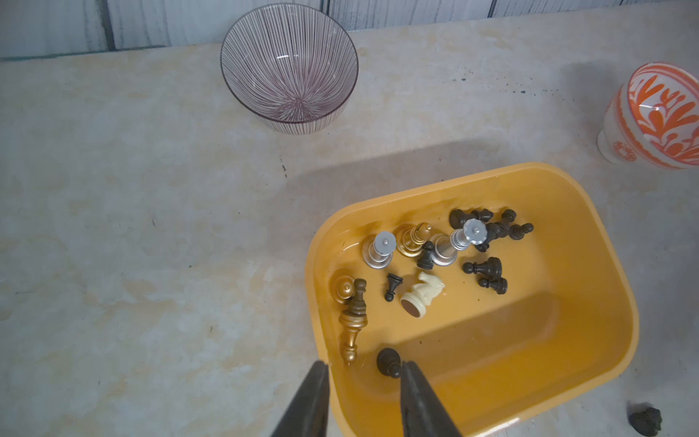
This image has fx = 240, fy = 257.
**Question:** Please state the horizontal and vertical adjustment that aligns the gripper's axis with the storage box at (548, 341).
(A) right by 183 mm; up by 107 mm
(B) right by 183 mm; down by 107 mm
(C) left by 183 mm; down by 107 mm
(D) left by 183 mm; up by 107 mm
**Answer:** (B) right by 183 mm; down by 107 mm

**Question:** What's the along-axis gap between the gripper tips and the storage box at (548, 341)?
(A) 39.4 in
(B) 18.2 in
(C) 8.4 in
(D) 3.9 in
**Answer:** (D) 3.9 in

